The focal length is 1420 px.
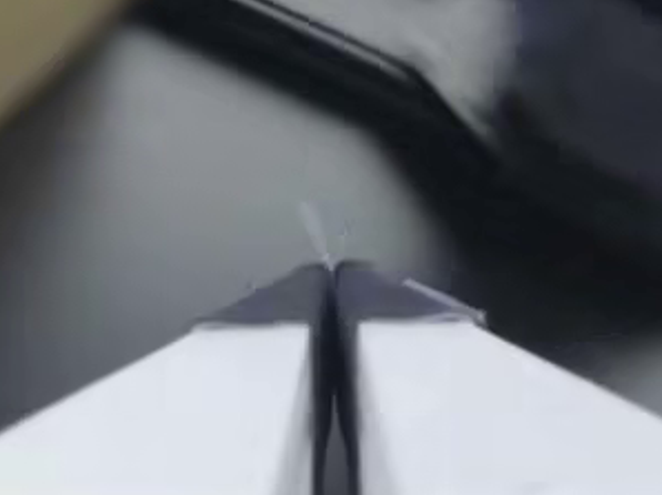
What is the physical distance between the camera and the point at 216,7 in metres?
0.63

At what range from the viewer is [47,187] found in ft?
1.68

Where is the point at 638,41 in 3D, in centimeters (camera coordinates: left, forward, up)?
(-12.1, 55.4, 8.1)

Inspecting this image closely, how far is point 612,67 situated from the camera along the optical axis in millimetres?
565

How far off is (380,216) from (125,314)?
0.13m

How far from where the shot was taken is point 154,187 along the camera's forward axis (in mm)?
531

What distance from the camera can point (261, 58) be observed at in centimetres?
62.4

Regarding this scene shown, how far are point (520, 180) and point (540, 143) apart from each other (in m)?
0.03

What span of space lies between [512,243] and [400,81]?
93 millimetres

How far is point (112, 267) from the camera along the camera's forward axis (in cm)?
48.9

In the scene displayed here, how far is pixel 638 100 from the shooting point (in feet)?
1.87

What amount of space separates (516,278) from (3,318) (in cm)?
20.6

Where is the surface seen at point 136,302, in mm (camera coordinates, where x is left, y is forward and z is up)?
(65, 479, -19)

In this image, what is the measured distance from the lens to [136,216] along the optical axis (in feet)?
1.69

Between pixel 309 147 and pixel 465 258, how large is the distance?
0.08 metres

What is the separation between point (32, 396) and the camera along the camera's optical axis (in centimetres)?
43.3

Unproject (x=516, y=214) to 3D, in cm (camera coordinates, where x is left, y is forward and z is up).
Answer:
(-7.8, 59.3, 1.4)

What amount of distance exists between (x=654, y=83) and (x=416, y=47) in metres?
0.11
